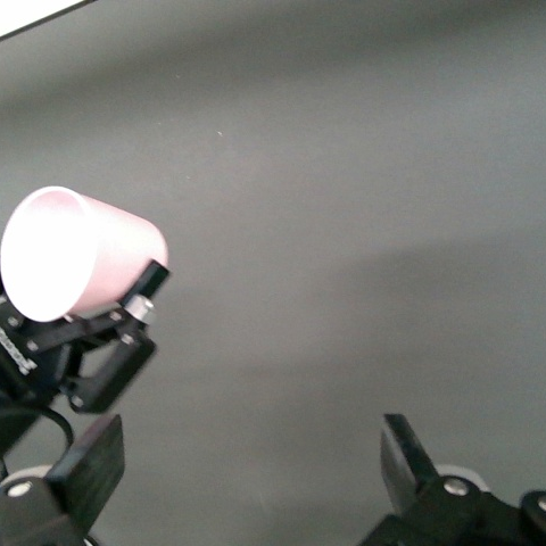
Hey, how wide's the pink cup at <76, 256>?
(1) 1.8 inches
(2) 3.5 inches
(2) 3.5 inches

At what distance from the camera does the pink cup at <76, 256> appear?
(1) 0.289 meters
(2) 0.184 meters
(1) 0.289 meters

